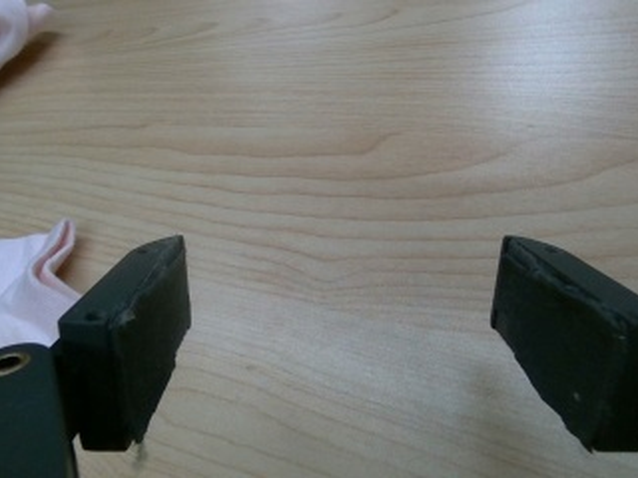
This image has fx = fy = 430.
(1) Camera distance of pixel 471,413, in cm? Format: JSON
Solution: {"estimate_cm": 12}
(2) Find the depth of pixel 401,243. Give it in cm. Format: JSON
Solution: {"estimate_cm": 16}
(3) At what distance from the camera does pixel 246,251 appear, in cm? Format: JSON
Solution: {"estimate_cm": 17}
(4) Estimate the camera's range to pixel 264,184. Give it in cm. Format: JSON
Solution: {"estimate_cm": 19}
